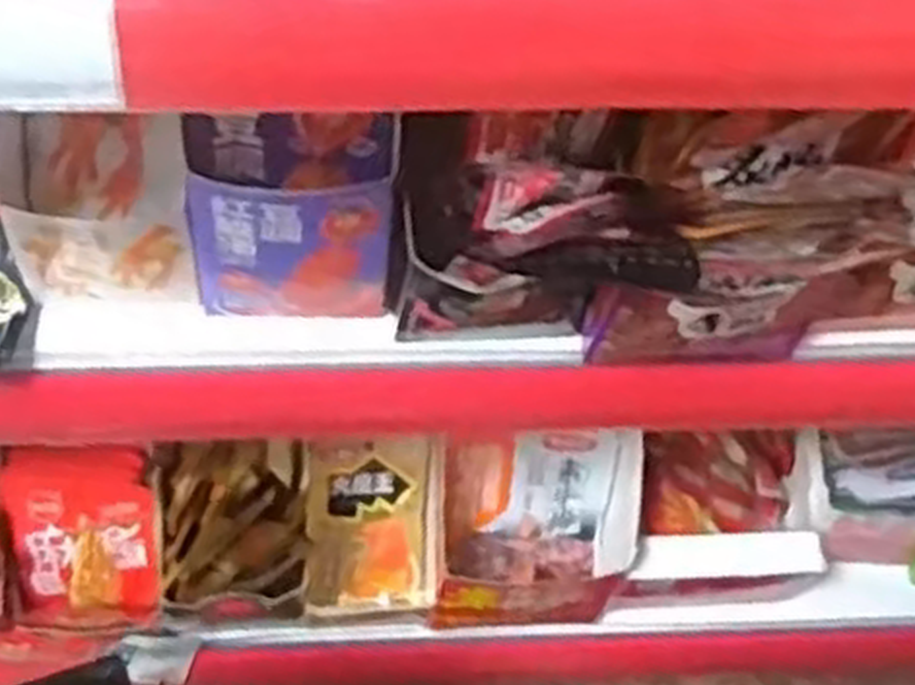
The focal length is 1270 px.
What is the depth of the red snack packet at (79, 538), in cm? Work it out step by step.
Opposite edges: (81, 447), (81, 627)
Physical size ~ 10.9 cm
Apparent size = 627 - 447 = 180 px
Distance from the camera = focal length * physical size / apparent size = 1270 * 10.9 / 180 = 76.9 cm
